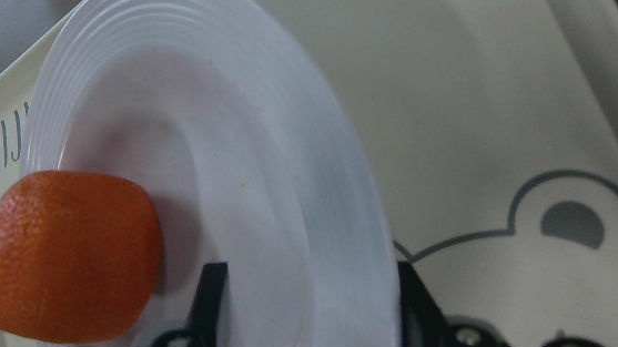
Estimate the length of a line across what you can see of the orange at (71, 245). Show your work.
Physical size ≈ 6.4 cm
Opposite edges: (54, 341), (84, 173)
Size in pixels = √((84 - 54)² + (341 - 173)²) = 171 px
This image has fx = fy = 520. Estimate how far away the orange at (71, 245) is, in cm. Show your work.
Distance = focal length · physical size / size in pixels = 520 · 6.4 / 171 = 19.5 cm
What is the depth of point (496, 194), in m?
0.168
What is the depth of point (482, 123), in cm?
17.0
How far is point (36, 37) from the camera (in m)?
0.310
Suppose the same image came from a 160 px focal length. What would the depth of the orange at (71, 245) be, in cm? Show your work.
Distance = focal length · physical size / size in pixels = 160 · 6.4 / 171 = 6.0 cm
